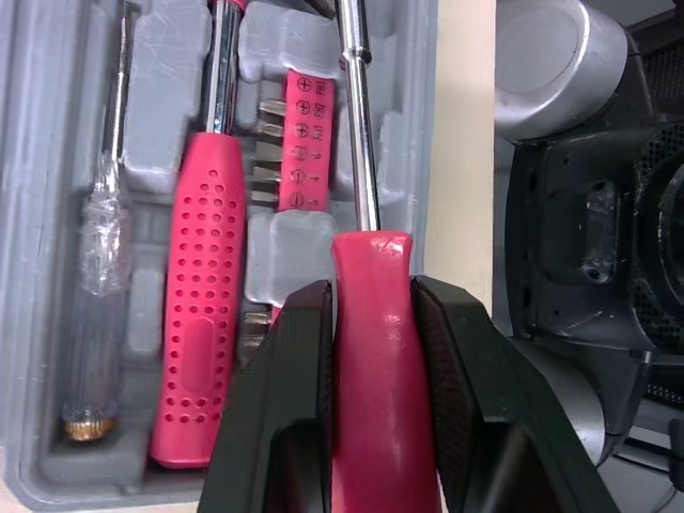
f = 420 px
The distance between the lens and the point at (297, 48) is 133 millimeters.
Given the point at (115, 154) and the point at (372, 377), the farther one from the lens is the point at (115, 154).
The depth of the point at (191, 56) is 125 millimeters.
